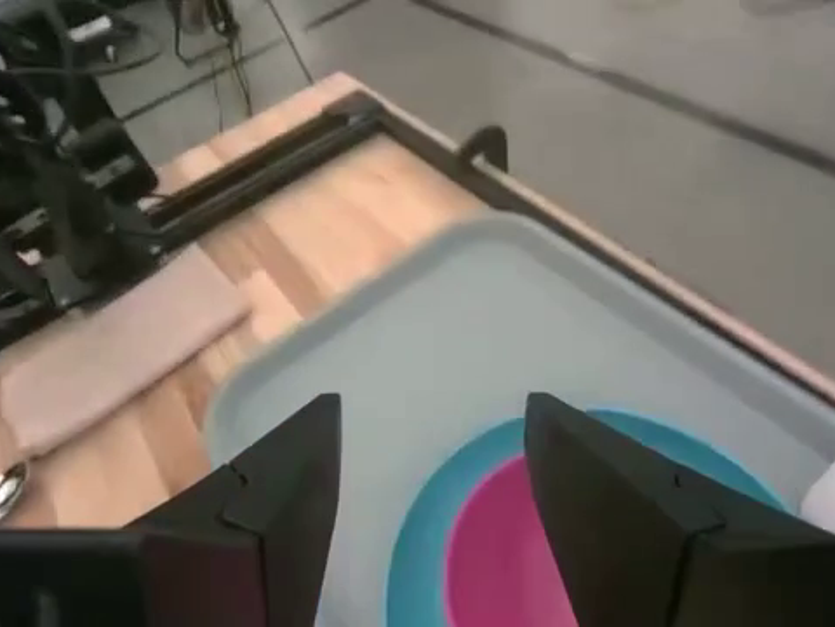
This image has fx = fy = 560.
- Could you tell me how far to the left or right the tray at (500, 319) is from the fingers? Tell me briefly.
- It's 9.4 cm to the right.
- What's the spacing between the jaw tips and the blue plate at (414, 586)? Tell me briefly.
- Around 27.8 cm, I'd say.
- find the forward offset of the tray from the fingertips along the tool axis
Tell me briefly.
- Still 36.2 cm.
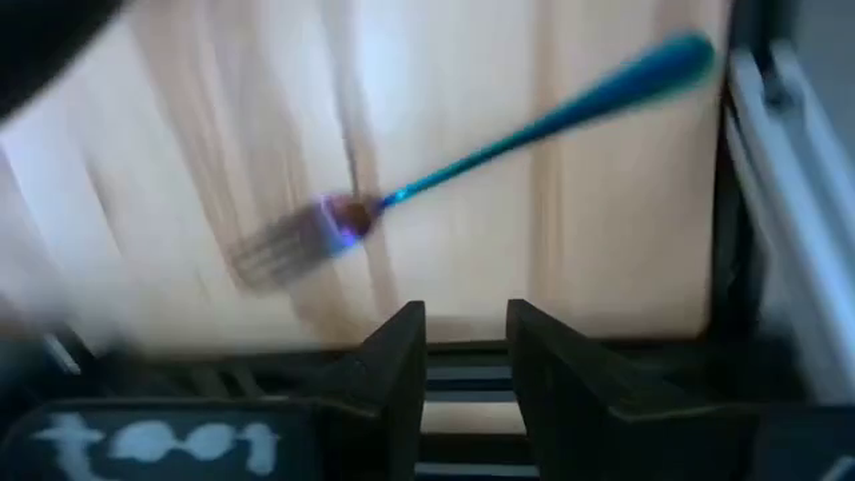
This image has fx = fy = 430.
- Could you tell me how far to the left or right the teal handle is from the fingers? Tell me briefly.
- It's 8.9 cm to the right.
- What's the spacing between the jaw tips and the fork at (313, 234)? Tell me briefly.
- Around 12.7 cm, I'd say.
- find the forward offset of the teal handle from the fingertips along the tool axis
Tell me briefly.
- Still 9.6 cm.
